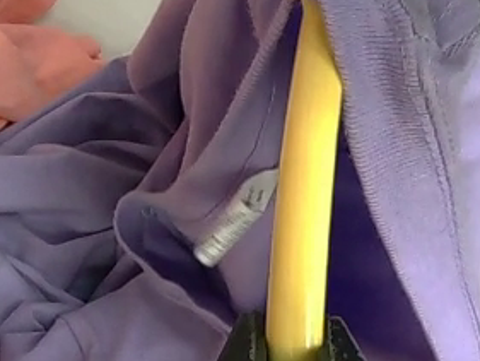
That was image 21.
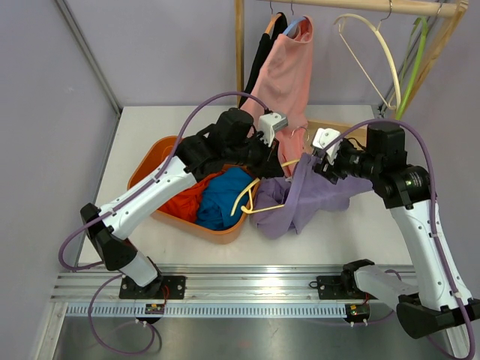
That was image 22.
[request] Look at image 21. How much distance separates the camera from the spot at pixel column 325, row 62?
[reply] about 5.3 inches
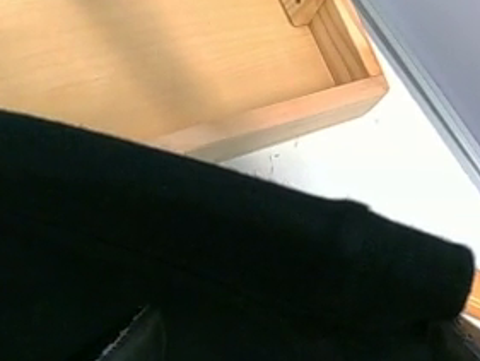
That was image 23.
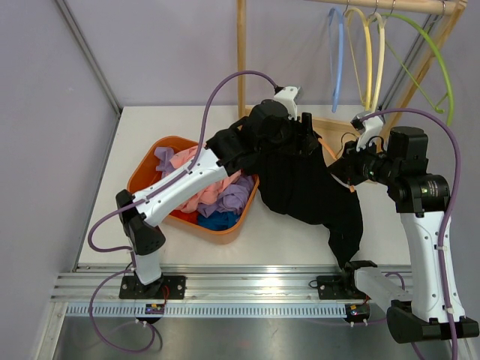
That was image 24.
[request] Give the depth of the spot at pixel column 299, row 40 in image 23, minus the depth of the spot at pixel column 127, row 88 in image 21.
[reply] 7.5 inches
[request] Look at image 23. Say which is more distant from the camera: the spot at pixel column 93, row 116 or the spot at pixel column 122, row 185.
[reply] the spot at pixel column 93, row 116
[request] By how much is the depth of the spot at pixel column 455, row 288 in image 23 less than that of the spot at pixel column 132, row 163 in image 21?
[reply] 10.4 inches
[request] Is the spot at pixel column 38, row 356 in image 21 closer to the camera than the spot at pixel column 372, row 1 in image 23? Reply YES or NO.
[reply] YES
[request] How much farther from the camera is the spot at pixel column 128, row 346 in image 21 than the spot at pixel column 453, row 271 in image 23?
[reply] 8.7 inches
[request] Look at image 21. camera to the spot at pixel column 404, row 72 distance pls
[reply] about 5.4 inches
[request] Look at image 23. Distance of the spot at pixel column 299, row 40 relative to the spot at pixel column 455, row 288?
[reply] about 19.3 inches
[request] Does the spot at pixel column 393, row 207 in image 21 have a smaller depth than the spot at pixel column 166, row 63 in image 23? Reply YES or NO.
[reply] YES
